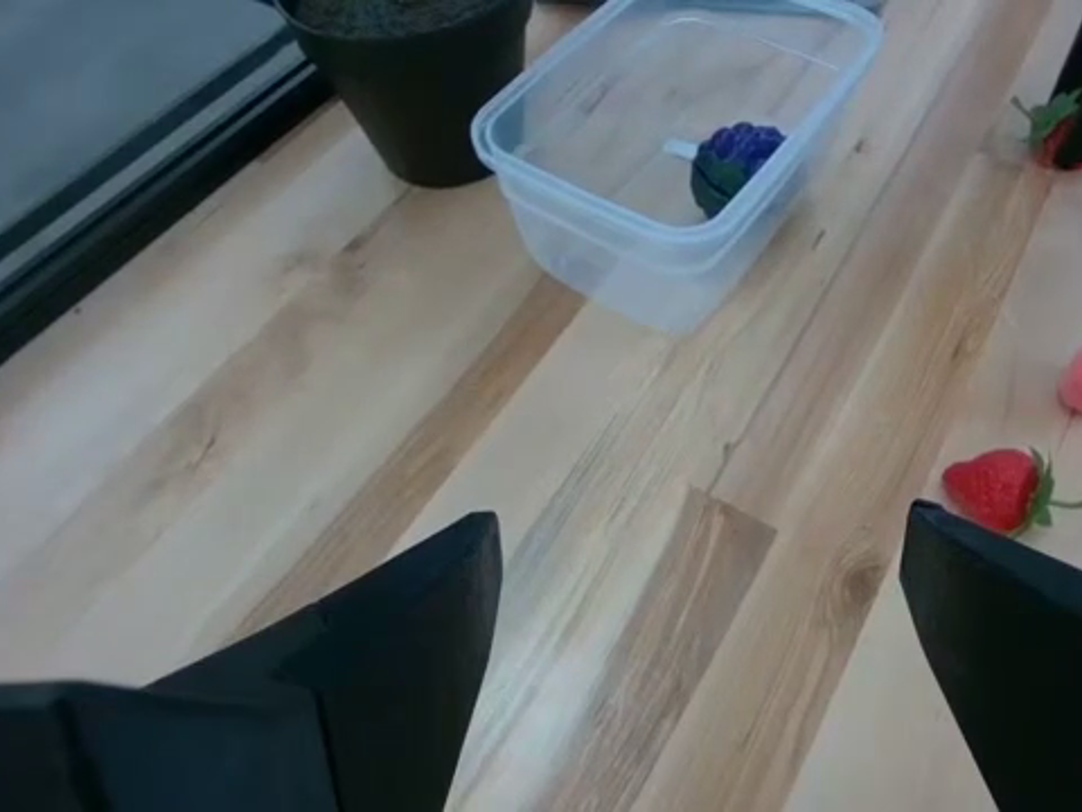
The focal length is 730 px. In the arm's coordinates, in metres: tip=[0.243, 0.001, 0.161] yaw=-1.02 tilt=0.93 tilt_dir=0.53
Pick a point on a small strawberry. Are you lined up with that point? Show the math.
Small strawberry: pixel (999, 483)
Where the gripper would land if it went straight down: (647, 738)
Error right in the image: about 0.134 m
Error up in the image: about 0.084 m
Image right, in the arm's axes = (cos(yaw), sin(yaw)) = (cos(-1.02), sin(-1.02)) = (0.523, -0.852)
Image up, in the arm's axes = (-sin(yaw), cos(yaw)) = (0.852, 0.523)
Move = error right * image right + error up * image up = 0.134 * (0.523, -0.852) + 0.084 * (0.852, 0.523) = (0.142, -0.070) m
Goal = tip + move = (0.243, 0.001) + (0.142, -0.070) = (0.385, -0.069) m
Distance to move = sqrt(0.142^2 + (-0.070)^2) = 0.158 m
Lined up (within 0.02 m)? 0.158 >= 0.02, so no
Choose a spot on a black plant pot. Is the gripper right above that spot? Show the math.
Black plant pot: pixel (413, 82)
Where the gripper would land if it went straight down: (647, 738)
Error right in the image: about -0.106 m
Error up in the image: about 0.266 m
Image right, in the arm's axes = (cos(yaw), sin(yaw)) = (cos(-1.02), sin(-1.02)) = (0.523, -0.852)
Image up, in the arm's axes = (-sin(yaw), cos(yaw)) = (0.852, 0.523)
Move = error right * image right + error up * image up = -0.106 * (0.523, -0.852) + 0.266 * (0.852, 0.523) = (0.171, 0.229) m
Goal = tip + move = (0.243, 0.001) + (0.171, 0.229) = (0.414, 0.230) m
Distance to move = sqrt(0.171^2 + 0.229^2) = 0.286 m
Lined up (within 0.02 m)? 0.286 >= 0.02, so no
